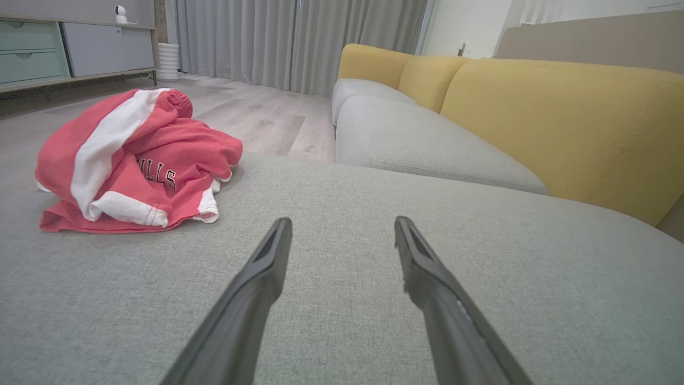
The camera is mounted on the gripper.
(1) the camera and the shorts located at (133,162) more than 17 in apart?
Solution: no
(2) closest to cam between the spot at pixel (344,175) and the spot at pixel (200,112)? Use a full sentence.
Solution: Of the two, the spot at pixel (344,175) and the spot at pixel (200,112), the one nearest the camera is the spot at pixel (344,175).
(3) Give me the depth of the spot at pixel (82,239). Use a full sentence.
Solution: The spot at pixel (82,239) sits 8.5 in from the camera.
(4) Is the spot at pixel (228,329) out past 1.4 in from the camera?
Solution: yes
